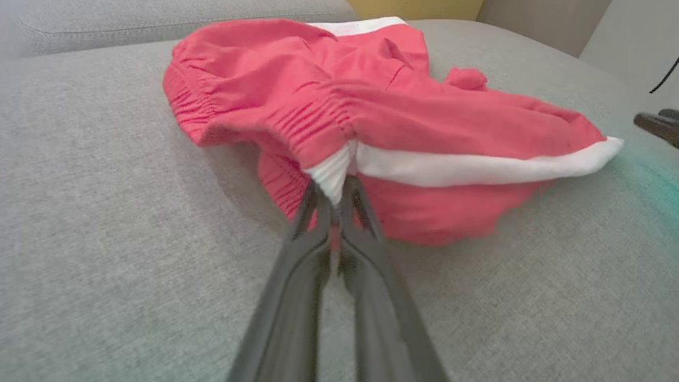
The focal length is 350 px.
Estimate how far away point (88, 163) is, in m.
0.177
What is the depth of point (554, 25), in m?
0.757
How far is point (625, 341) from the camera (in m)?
0.164
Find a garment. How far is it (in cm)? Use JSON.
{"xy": [259, 76], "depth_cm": 17.9}
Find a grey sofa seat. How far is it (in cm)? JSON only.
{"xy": [81, 235], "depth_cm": 14.5}
